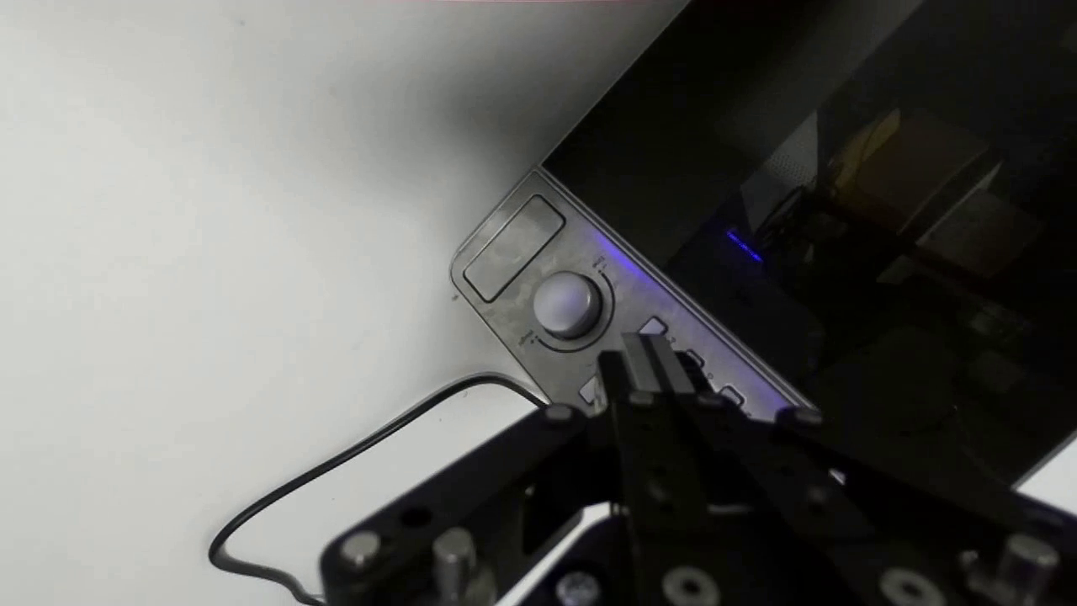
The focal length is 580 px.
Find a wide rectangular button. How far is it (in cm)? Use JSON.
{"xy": [515, 249], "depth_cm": 29.9}
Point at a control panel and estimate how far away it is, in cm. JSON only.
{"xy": [642, 292], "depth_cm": 26.3}
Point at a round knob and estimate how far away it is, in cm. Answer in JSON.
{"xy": [566, 305], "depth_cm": 26.6}
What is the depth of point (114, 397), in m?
0.260
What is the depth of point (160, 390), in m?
0.273
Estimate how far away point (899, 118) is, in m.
0.237
